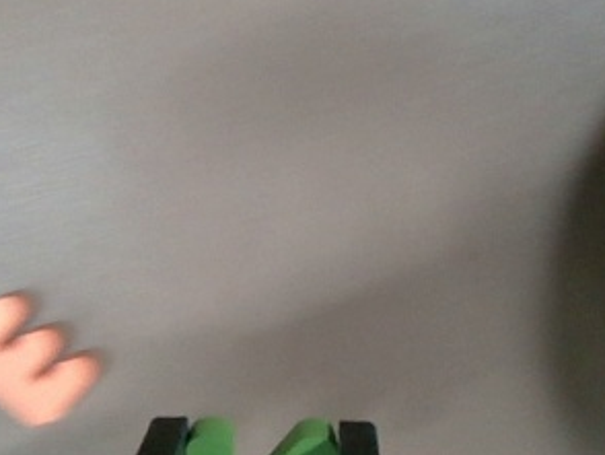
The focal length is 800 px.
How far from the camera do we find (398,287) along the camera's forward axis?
0.217m

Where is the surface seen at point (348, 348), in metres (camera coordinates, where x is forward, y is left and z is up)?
(0.217, -0.012, -0.033)

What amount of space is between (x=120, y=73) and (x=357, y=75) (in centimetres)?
6.2

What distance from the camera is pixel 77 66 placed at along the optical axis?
0.204 metres

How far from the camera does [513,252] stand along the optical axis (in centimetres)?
21.8

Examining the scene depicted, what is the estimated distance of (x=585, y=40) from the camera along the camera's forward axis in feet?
0.700

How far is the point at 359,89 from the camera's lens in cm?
21.0

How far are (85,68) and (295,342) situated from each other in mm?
91

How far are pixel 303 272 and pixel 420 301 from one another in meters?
0.033

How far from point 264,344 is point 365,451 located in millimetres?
71

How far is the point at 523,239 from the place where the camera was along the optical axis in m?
0.218

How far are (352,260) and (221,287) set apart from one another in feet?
0.117

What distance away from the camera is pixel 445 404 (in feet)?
0.725

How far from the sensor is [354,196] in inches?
8.39

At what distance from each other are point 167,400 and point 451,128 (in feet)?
0.344

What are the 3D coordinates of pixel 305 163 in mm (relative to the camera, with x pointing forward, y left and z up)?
(211, -1, 17)

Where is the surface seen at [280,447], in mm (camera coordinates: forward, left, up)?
(154, 4, -42)

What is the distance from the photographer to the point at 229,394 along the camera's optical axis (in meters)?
0.216
